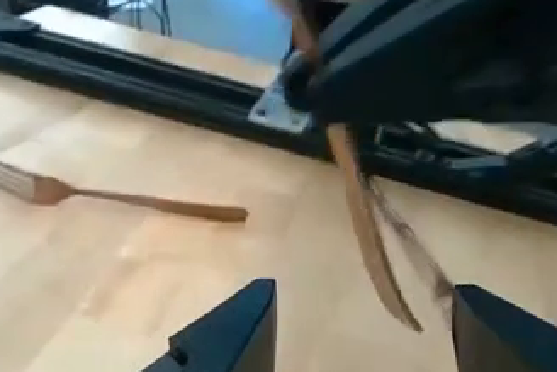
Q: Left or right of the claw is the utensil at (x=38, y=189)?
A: left
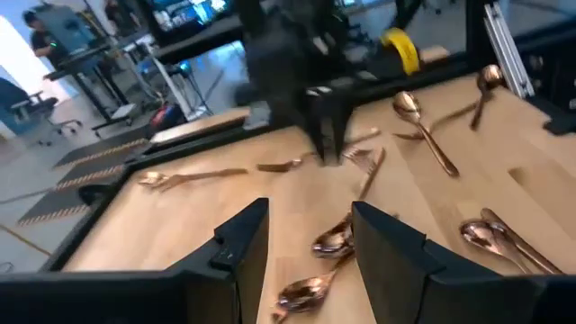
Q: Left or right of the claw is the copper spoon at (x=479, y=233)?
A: right
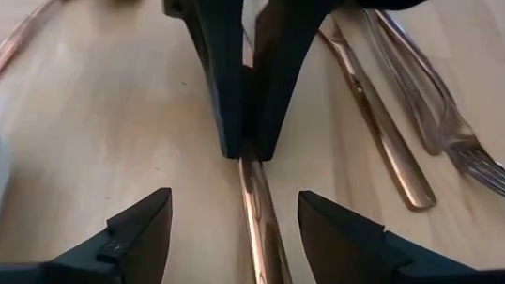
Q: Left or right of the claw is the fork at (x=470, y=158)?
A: right
